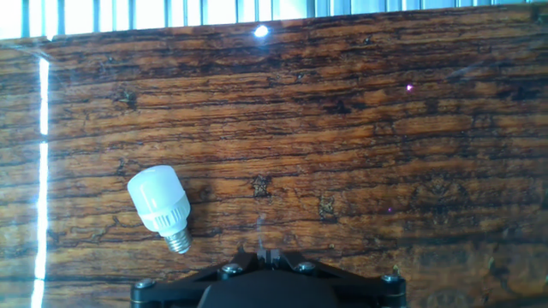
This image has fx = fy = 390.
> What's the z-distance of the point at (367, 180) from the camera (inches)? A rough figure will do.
~17 in
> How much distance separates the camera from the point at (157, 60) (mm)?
~433 mm
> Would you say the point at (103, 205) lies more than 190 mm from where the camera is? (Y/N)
Y
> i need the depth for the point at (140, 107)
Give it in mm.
~432 mm
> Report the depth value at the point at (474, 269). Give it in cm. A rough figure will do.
~43 cm
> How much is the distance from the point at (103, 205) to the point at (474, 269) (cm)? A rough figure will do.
~41 cm
